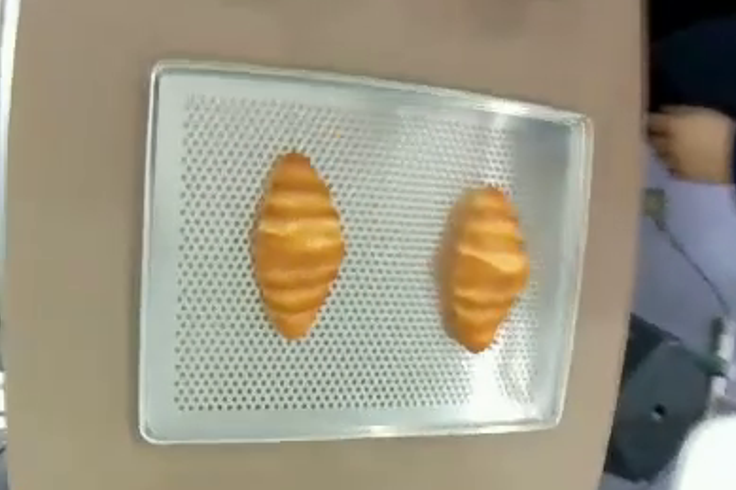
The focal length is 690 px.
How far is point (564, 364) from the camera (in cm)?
63.6
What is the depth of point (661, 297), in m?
1.768
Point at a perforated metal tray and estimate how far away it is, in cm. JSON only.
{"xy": [400, 150], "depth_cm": 56.2}
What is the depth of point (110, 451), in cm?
56.1
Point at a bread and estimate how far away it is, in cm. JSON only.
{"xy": [299, 248], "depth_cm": 51.3}
